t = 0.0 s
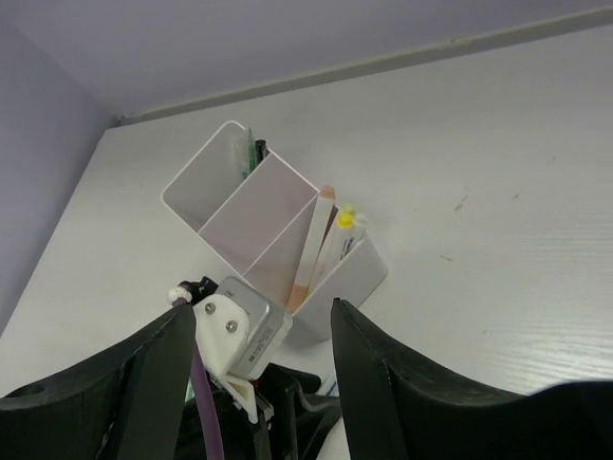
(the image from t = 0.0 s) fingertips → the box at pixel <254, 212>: 9.1 inches
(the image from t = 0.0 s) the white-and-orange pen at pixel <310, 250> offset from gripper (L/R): right: 1.3 inches
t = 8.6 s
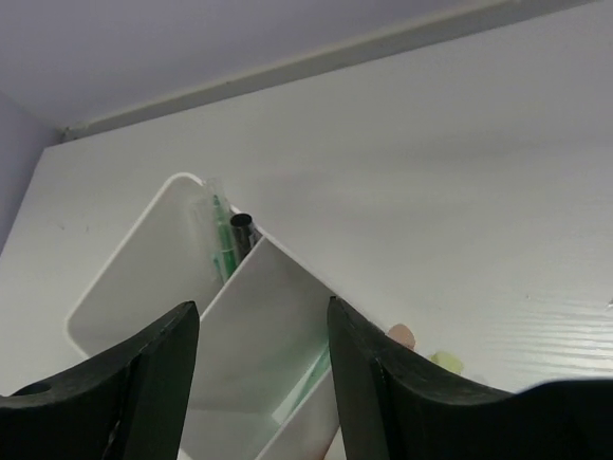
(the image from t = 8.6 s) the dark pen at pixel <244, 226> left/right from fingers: left: 0.3 inches
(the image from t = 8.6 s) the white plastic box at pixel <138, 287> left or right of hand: left
